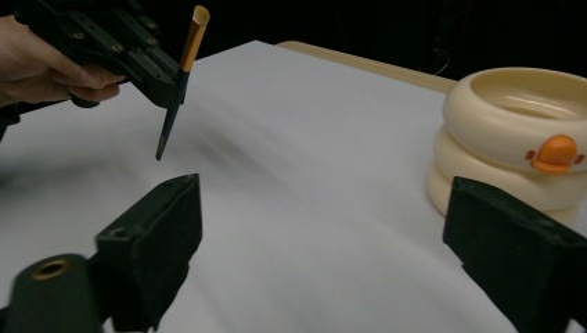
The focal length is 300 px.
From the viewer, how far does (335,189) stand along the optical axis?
0.280m

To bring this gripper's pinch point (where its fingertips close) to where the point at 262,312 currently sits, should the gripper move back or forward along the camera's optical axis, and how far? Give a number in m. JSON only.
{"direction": "forward", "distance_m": 0.083}

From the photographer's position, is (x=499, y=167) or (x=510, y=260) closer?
(x=510, y=260)

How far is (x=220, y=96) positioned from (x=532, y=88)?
0.381 meters

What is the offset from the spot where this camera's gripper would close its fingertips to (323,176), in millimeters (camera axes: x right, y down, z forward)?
(21, 4, 183)

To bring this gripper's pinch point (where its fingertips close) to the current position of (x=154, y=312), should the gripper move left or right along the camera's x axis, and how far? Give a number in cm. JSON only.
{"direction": "left", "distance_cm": 3.9}

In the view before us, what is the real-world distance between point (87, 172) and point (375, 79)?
40.4cm

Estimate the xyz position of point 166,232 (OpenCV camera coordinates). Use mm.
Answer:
(-29, 15, 69)

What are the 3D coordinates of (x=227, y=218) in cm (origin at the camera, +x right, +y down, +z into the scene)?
(-5.7, 4.6, 26.4)

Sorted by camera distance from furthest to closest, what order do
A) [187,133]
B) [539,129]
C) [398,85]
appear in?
1. [398,85]
2. [187,133]
3. [539,129]

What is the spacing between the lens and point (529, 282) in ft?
0.213

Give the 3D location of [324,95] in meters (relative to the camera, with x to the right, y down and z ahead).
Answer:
(0.045, -0.103, 0.434)

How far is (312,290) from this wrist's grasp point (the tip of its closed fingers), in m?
0.120

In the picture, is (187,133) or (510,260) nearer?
(510,260)

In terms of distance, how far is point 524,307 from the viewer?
0.219ft

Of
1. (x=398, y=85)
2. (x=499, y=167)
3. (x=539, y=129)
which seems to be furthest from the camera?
(x=398, y=85)

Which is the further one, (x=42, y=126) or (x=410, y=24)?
(x=410, y=24)

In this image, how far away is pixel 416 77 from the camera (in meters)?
0.507

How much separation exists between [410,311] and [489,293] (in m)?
0.127

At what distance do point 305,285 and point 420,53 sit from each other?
1.503m

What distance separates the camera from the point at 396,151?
1.032 ft

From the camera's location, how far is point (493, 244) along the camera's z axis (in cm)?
7.4

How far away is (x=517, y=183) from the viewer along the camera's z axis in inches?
7.22

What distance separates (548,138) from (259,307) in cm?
19.8

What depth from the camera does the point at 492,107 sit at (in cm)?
18.1

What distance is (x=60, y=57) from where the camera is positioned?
0.702 feet

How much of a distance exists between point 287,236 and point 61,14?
22.0 cm
